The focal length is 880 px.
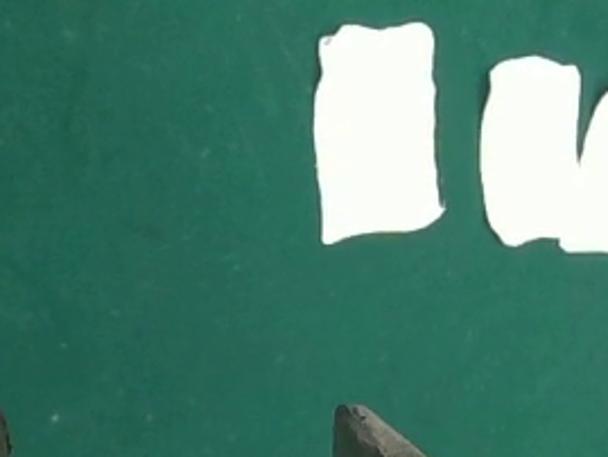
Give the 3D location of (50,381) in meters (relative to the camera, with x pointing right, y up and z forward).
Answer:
(-0.071, -0.043, 0.240)

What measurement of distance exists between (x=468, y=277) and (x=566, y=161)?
0.06 meters

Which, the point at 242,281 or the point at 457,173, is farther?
the point at 457,173

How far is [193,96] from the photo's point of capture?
0.832ft

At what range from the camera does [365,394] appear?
1.030 ft

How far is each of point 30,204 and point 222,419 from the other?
9.5 cm

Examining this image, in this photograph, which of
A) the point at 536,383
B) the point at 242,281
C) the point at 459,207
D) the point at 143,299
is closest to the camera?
the point at 143,299

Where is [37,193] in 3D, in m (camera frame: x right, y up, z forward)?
(-0.071, 0.009, 0.230)

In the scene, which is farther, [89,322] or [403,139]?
[403,139]

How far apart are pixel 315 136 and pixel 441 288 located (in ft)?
0.27

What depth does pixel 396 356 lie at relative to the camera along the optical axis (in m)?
0.32

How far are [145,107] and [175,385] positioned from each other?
0.276 feet

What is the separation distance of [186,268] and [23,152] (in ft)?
0.20

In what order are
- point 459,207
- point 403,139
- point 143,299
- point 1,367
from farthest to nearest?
point 459,207 → point 403,139 → point 143,299 → point 1,367

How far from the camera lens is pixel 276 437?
0.29 m

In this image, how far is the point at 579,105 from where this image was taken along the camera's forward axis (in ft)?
1.18

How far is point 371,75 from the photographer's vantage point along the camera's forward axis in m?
0.29

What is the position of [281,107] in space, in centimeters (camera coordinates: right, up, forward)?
(-0.7, 3.7, 27.3)

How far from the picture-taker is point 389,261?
31.1 centimetres

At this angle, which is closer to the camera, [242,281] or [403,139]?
[242,281]

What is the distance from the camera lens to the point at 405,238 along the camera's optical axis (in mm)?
313

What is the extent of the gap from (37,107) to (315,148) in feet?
0.30

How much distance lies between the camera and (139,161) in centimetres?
24.6
